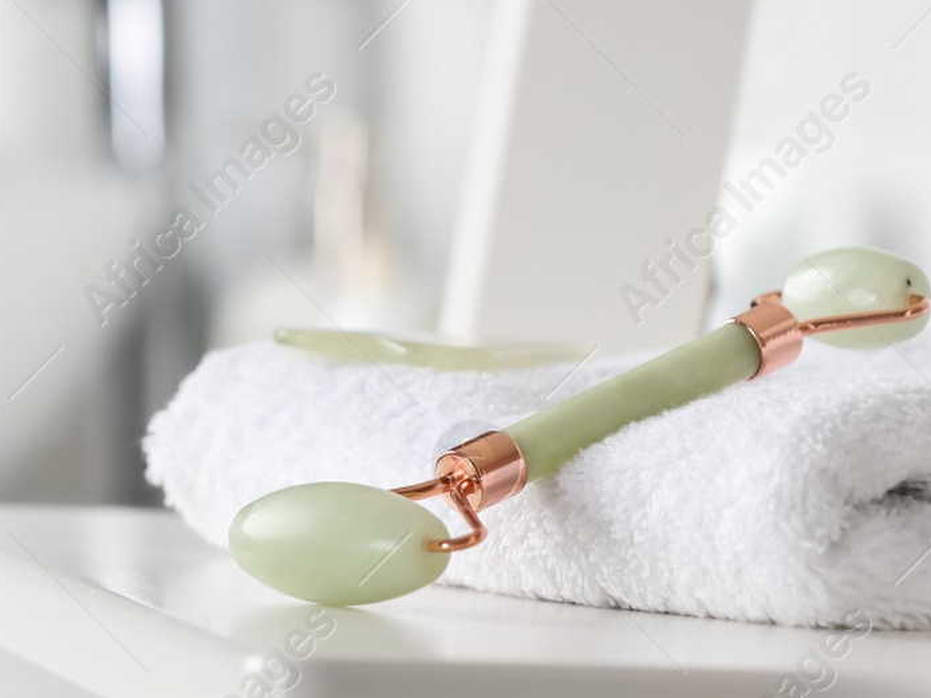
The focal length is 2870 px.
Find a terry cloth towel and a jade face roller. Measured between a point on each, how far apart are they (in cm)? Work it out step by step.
Terry cloth towel: pixel (673, 478), depth ≈ 54.5 cm
Jade face roller: pixel (540, 441), depth ≈ 55.4 cm
Difference across the image ≈ 2.5 cm
Depth difference = 55.4 - 54.5 = 0.9 cm
Total distance = √(difference across the image² + depth difference²) = √(2.5² + 0.9²) = 2.7 cm
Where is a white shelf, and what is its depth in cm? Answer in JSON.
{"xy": [440, 669], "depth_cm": 48.9}
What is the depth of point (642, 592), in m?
0.556
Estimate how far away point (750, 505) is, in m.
0.535
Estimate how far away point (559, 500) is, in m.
0.563
